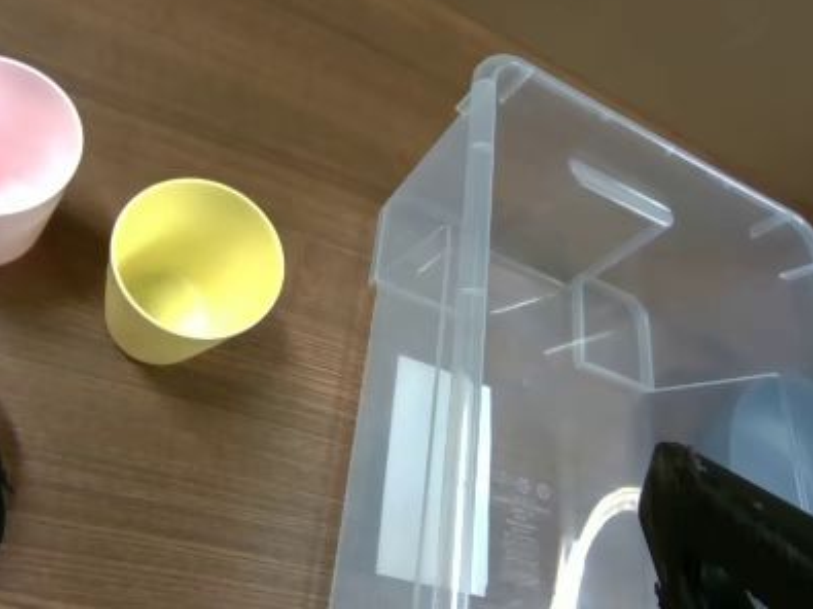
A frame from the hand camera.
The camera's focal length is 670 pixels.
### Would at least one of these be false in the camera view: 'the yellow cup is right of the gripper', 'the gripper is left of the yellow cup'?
Yes

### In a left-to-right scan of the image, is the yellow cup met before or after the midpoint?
Before

